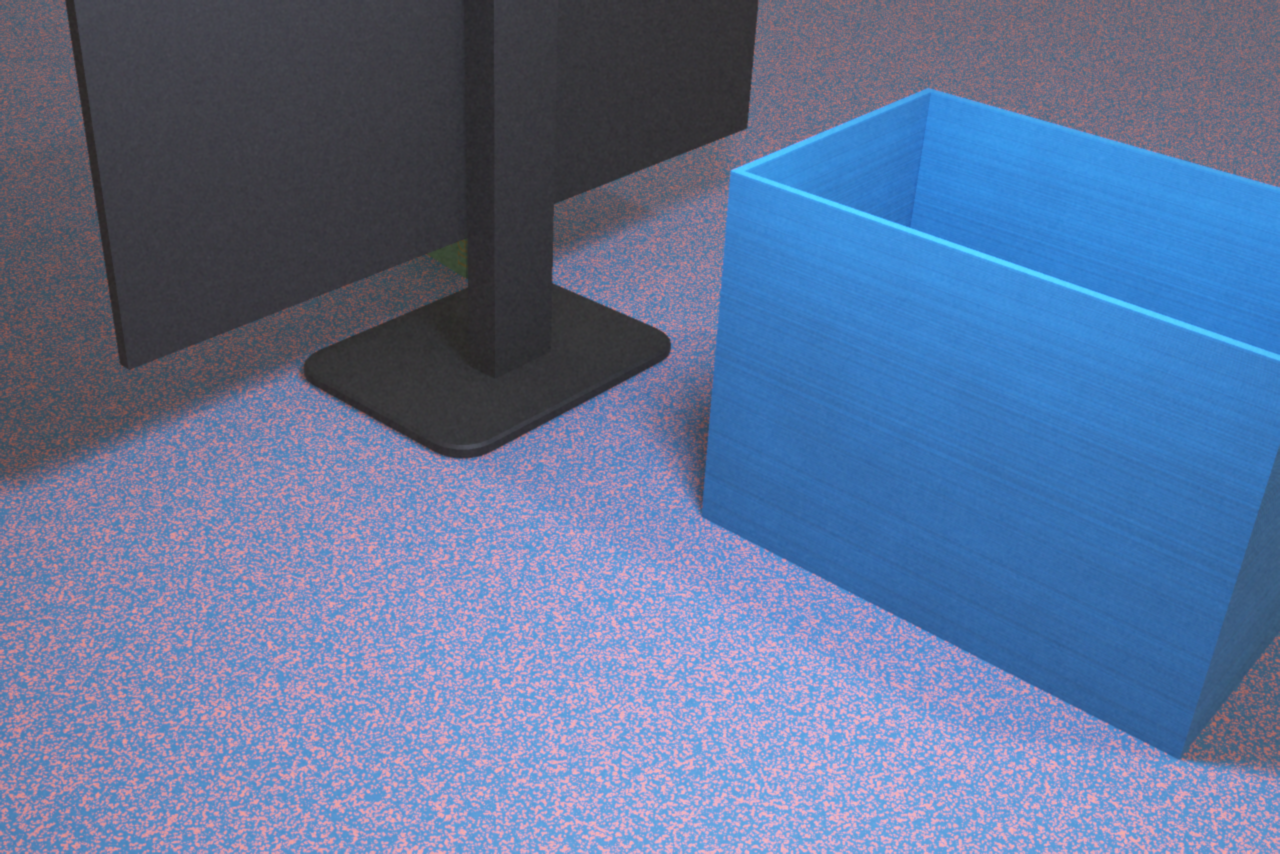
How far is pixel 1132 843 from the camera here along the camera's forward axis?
0.686 metres

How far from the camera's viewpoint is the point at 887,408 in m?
0.772

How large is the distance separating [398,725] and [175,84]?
34.3cm

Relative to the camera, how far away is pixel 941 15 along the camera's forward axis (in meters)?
1.865

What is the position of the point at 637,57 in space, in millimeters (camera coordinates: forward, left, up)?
(1038, 2, 257)

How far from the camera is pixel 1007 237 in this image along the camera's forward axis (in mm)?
912

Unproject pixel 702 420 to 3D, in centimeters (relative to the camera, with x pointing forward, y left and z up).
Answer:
(99.2, -4.2, 0.4)

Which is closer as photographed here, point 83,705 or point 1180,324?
point 1180,324

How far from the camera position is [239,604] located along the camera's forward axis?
2.635ft

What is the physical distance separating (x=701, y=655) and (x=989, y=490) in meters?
0.172

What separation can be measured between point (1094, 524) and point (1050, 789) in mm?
128

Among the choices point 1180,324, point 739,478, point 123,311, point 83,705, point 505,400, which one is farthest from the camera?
point 505,400

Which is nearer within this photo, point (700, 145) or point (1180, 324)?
point (1180, 324)

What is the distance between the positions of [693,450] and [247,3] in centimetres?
38.2

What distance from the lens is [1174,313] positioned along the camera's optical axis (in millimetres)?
859

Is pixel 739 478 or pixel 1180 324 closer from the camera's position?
pixel 1180 324

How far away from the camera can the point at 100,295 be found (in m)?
1.104

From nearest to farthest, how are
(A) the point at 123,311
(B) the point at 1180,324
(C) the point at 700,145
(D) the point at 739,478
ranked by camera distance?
(B) the point at 1180,324 < (A) the point at 123,311 < (D) the point at 739,478 < (C) the point at 700,145

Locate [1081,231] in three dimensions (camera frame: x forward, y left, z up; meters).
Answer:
(0.878, -0.260, 0.115)

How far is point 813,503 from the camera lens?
831 millimetres

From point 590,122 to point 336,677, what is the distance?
1.464 ft

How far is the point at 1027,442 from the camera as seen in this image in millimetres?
724

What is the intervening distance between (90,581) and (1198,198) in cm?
64.3
